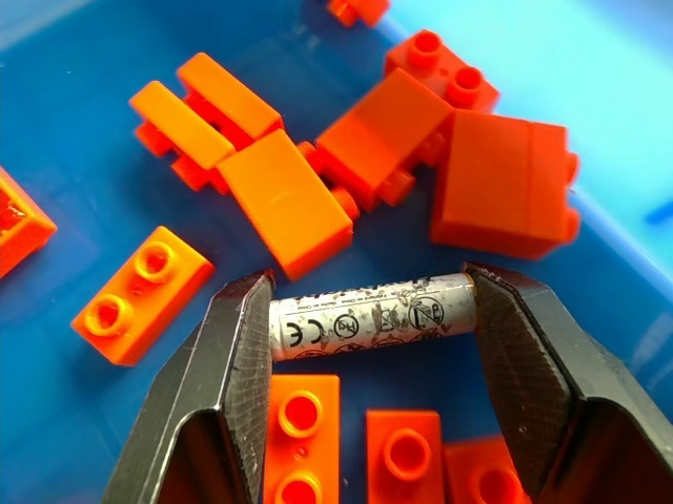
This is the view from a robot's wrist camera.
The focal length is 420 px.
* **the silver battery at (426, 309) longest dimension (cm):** 5
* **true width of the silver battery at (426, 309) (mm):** 13
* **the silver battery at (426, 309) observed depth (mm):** 90
